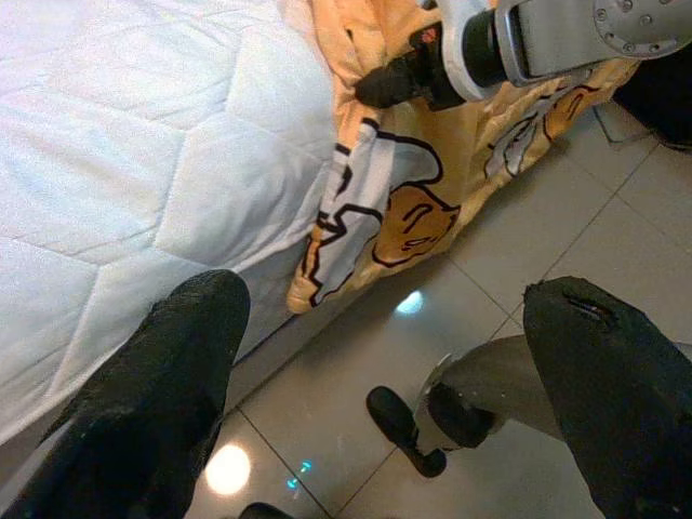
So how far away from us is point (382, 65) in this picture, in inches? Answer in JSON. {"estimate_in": 14.2}
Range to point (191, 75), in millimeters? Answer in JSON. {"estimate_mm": 319}
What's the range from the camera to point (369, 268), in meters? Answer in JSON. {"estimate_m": 0.506}
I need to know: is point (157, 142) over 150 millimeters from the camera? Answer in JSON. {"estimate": true}
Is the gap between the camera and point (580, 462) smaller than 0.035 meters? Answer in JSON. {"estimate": false}
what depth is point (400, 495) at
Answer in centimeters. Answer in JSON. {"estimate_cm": 76.9}
